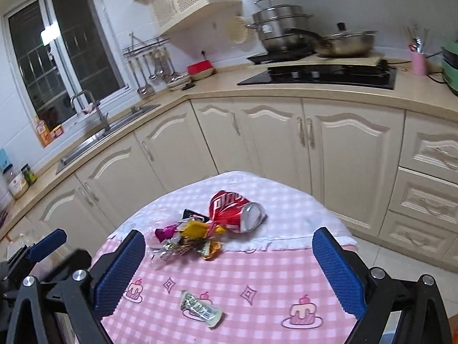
- the crushed red can distance from lens: 362 millimeters
- the crushed red can est. width: 100 millimeters
